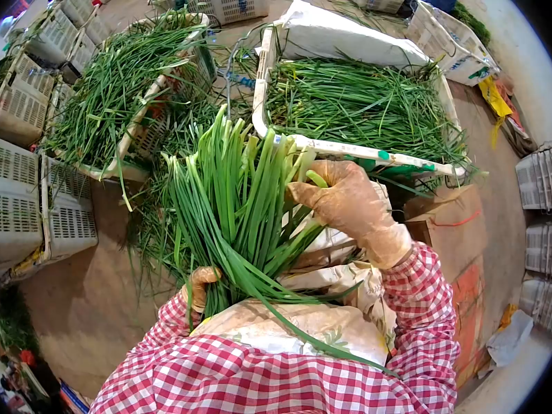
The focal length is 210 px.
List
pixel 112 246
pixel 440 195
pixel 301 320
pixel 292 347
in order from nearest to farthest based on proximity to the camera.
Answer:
1. pixel 292 347
2. pixel 301 320
3. pixel 440 195
4. pixel 112 246

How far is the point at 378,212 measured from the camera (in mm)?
187

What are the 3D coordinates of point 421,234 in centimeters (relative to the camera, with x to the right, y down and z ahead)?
(47.2, 8.7, 56.1)

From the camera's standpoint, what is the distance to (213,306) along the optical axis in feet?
0.953

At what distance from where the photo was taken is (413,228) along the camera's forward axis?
0.584 meters

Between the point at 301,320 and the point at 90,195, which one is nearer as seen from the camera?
the point at 301,320

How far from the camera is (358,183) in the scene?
194 millimetres

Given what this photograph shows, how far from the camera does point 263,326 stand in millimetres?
211

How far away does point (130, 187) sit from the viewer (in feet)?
2.225

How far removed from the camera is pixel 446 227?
0.518 metres

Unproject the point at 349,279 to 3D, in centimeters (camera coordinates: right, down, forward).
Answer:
(13.6, 13.3, 35.8)

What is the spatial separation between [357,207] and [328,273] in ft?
0.729

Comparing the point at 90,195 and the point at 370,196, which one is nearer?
the point at 370,196

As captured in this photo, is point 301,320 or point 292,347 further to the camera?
point 301,320

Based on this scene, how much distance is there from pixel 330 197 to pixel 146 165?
2.183 feet

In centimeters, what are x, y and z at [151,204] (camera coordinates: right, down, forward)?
(-47.4, -1.2, 70.7)

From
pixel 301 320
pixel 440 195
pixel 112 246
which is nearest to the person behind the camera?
pixel 301 320

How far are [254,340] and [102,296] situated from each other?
95.4 centimetres

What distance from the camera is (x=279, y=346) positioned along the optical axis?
19.2cm

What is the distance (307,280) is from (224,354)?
0.229 meters

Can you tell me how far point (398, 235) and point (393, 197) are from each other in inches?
24.27

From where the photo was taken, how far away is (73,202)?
62.1cm

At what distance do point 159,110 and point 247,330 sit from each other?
664mm
